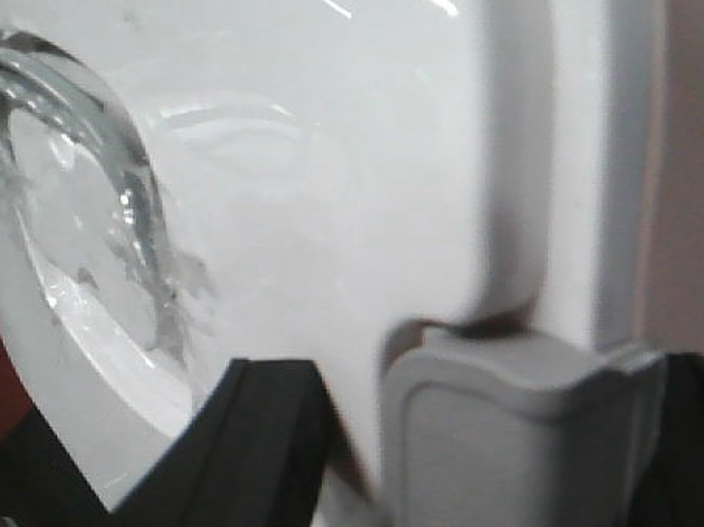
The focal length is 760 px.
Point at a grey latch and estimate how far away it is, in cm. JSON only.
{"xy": [520, 436], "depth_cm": 8.1}
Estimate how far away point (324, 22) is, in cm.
9.2
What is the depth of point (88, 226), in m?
0.169
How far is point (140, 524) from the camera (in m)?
0.075
